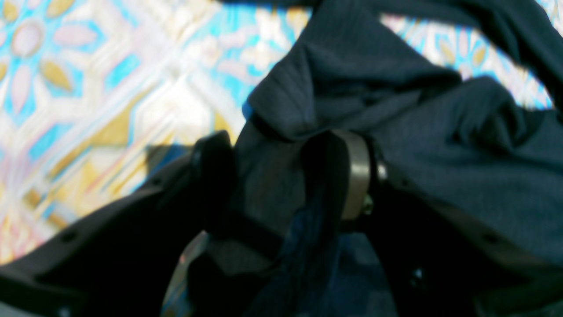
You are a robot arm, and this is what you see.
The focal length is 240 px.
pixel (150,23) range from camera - 120 mm
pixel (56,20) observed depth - 110 mm
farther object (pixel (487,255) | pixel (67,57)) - pixel (67,57)
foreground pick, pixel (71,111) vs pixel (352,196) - pixel (352,196)
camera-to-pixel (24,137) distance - 105 mm
